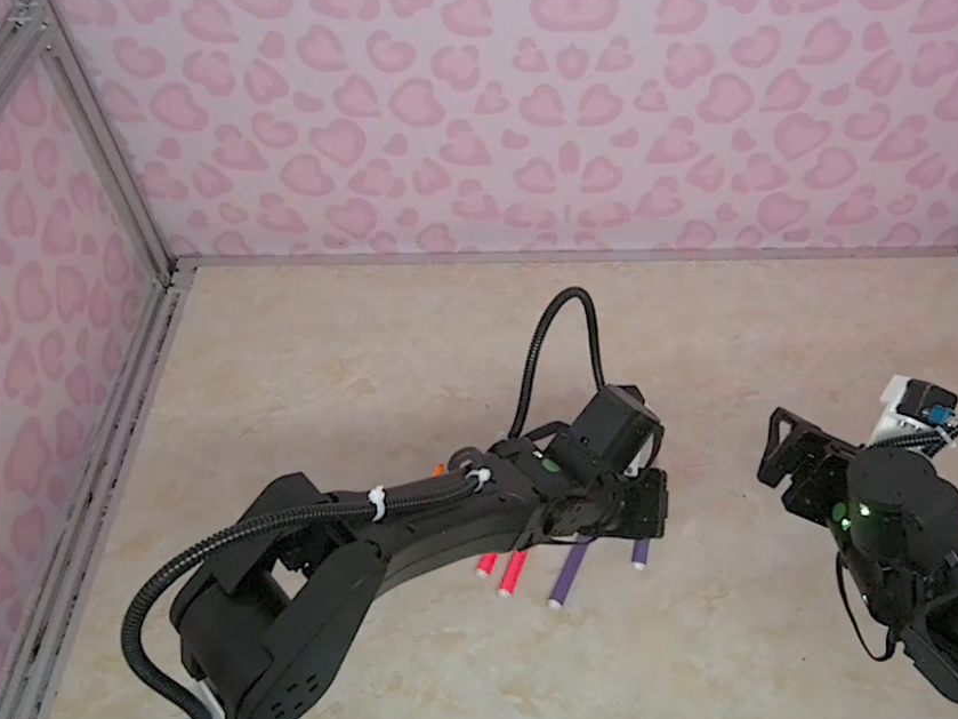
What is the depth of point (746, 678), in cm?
85.9
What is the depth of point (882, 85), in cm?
106.2
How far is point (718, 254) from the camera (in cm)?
125.7
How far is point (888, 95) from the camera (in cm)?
106.9
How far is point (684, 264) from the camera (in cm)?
123.1
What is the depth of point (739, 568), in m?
0.938
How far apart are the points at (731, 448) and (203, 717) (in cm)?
68.4
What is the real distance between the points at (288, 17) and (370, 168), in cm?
22.8
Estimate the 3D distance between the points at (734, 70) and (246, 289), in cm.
71.9
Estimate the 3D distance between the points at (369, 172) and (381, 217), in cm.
8.1
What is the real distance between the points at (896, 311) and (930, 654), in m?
0.724
